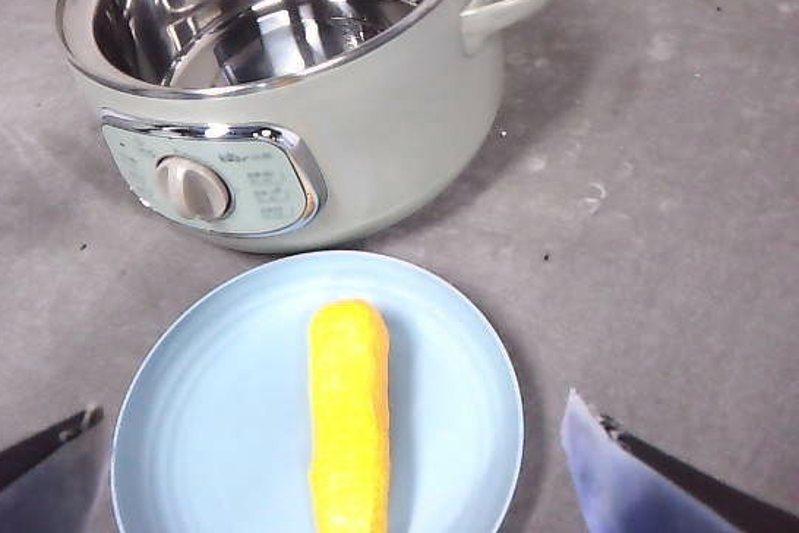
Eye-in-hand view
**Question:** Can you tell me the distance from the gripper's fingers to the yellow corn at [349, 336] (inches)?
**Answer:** It's 7.3in.

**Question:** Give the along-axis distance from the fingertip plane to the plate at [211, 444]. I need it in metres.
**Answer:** 0.175m more.

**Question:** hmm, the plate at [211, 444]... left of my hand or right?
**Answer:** left

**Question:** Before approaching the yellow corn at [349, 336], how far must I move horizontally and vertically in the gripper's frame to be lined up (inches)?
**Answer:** It's 0.1in right and 2.4in down in the gripper's frame.

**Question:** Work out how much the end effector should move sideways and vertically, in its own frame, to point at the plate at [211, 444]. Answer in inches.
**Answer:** In gripper coordinates, pointing the fingers straight at the plate at [211, 444] calls for a shift of 2.6in left and 4.8in down.

